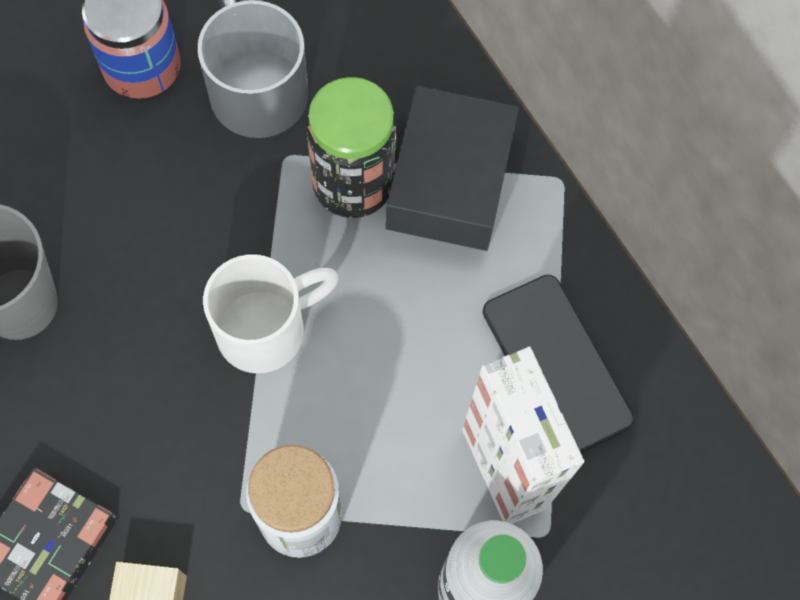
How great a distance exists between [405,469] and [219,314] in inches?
7.79

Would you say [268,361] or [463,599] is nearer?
[463,599]

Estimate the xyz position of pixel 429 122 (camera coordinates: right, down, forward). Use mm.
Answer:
(25, -149, 1032)

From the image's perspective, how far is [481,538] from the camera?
82.5cm

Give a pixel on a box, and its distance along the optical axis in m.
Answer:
[451,168], 1.018 m

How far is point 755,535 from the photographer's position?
3.207ft

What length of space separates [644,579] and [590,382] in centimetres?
16.1

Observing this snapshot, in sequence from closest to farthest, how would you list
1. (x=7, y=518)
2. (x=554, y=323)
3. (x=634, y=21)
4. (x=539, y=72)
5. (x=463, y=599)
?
(x=463, y=599) → (x=7, y=518) → (x=554, y=323) → (x=634, y=21) → (x=539, y=72)

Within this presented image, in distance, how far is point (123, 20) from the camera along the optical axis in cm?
100.5

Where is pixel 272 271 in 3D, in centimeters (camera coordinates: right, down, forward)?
(-10.1, -2.3, 97.6)

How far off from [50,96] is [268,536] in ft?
1.496

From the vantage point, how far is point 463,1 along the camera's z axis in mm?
1874

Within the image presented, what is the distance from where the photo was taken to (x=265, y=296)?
1.029 metres

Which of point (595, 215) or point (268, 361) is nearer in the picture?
point (268, 361)

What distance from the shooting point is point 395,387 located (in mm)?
1010

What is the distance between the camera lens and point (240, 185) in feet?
3.498

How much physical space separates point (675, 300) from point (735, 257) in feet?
0.777

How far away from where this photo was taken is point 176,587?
0.915m
